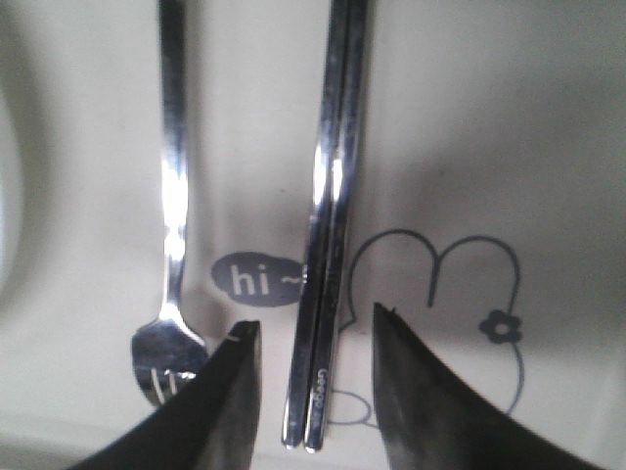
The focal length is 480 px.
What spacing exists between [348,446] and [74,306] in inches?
4.04

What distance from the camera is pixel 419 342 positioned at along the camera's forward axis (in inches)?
3.87

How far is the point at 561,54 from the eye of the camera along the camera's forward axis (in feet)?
0.380

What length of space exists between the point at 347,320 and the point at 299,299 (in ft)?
0.054

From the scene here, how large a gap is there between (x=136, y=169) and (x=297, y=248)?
5.2cm

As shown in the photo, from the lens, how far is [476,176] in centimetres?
12.9

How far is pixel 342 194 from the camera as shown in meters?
0.133

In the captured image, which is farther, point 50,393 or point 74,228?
point 50,393

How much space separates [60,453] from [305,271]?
0.123m

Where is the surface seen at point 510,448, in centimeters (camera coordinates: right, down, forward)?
(2.6, 3.0, 6.4)

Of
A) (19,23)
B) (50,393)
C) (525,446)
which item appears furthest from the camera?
(50,393)

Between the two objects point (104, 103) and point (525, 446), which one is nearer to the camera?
point (525, 446)

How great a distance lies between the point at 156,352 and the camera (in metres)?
0.145

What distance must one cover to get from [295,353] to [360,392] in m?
0.025

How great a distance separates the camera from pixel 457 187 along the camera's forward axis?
130mm

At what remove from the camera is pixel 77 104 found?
0.136m

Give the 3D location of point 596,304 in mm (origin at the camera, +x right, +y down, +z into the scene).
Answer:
(80, 22, 136)

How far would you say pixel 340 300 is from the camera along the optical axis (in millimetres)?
145

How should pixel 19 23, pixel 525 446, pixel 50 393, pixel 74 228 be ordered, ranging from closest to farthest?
pixel 525 446, pixel 19 23, pixel 74 228, pixel 50 393

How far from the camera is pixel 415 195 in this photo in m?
0.132

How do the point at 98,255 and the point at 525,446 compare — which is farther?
the point at 98,255

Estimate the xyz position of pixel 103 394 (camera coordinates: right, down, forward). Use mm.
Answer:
(-73, 60, 171)
